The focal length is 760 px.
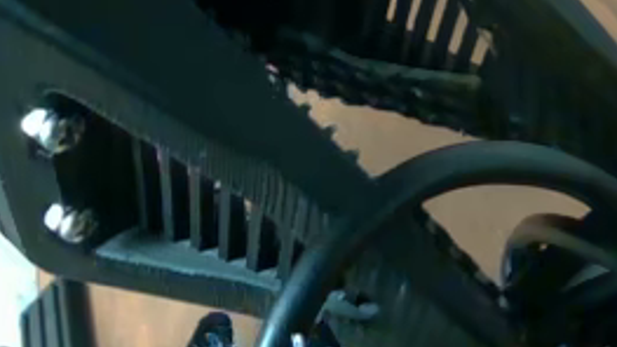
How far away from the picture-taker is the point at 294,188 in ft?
0.280

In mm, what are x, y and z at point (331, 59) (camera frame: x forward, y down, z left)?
(149, -22, -4)

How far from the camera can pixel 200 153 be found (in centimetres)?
8.6

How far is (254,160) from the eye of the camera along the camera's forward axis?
8.5 cm

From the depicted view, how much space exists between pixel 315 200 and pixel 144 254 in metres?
0.038

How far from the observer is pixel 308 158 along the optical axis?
8.7cm

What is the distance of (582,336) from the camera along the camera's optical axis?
112mm

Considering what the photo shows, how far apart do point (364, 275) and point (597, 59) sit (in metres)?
0.051

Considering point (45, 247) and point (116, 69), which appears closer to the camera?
point (116, 69)

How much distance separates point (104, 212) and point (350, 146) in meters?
0.380

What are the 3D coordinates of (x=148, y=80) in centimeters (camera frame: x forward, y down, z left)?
(8.4, -1.0, 1.8)

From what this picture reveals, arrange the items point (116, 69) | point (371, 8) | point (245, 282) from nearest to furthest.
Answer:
point (116, 69) < point (245, 282) < point (371, 8)

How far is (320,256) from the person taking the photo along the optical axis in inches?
3.38

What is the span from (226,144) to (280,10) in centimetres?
7.2

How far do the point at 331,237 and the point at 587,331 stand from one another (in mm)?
47

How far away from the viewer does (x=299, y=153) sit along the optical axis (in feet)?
0.286

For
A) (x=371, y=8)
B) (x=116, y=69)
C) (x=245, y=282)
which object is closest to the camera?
(x=116, y=69)

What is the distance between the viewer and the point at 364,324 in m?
0.097

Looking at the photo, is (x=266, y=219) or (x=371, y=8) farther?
(x=371, y=8)

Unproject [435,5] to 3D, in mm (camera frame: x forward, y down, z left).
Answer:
(127, -28, -21)

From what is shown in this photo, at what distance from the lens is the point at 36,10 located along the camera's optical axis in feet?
0.267
